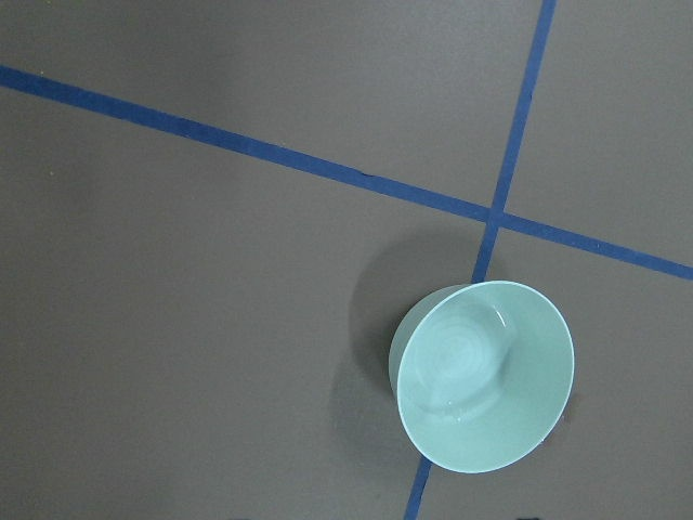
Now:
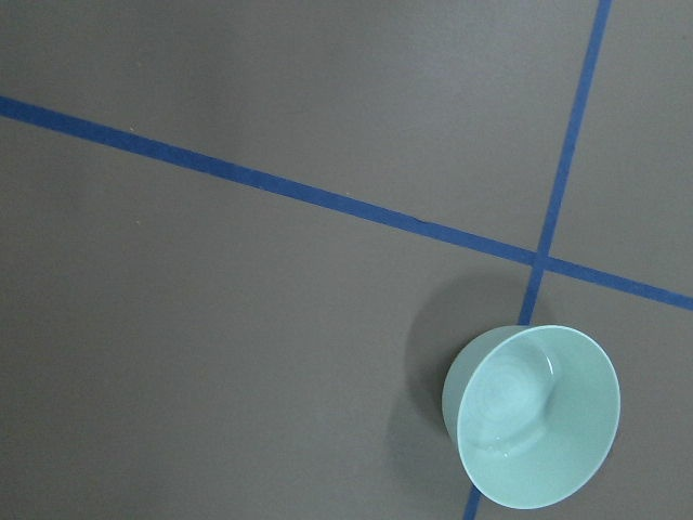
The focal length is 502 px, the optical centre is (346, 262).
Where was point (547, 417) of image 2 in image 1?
[502, 380]
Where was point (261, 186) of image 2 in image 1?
[187, 135]
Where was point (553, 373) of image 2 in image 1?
[508, 334]
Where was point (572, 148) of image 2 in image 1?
[527, 97]
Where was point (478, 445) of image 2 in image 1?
[428, 410]
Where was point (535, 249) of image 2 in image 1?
[489, 205]
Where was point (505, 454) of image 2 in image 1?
[457, 418]
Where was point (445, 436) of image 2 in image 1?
[393, 401]
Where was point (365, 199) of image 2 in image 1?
[303, 150]
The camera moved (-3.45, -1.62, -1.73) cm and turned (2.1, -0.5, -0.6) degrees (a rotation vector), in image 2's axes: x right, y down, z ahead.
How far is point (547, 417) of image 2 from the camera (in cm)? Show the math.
Same point in image 1: (502, 380)
Lens distortion: small
Corrected for the turn = (502, 380) rotated by (-2.1, 0.5, 0.6) degrees = (507, 402)
Shift in x = 507 - 547 = -40 px
Pixels from centre = 507 - 346 = 161 px
Depth = (focal length * move right - pixels from centre * move ahead) / shift = (502 * (-3.45) - 161 * (-1.73)) / (-40) = (-1731.9 - (-278.53)) / (-40) = -1453.37 / (-40) = 36.3 cm
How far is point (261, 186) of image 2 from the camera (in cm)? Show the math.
Same point in image 1: (187, 135)
Lens distortion: small
Corrected for the turn = (187, 135) rotated by (-2.1, 0.5, 0.6) degrees = (194, 153)
Shift in x = 194 - 261 = -67 px
Pixels from centre = 194 - 346 = -152 px
Depth = (focal length * move right - pixels from centre * move ahead) / shift = (502 * (-3.45) - (-152) * (-1.73)) / (-67) = (-1731.9 - 262.96) / (-67) = -1994.86 / (-67) = 29.8 cm
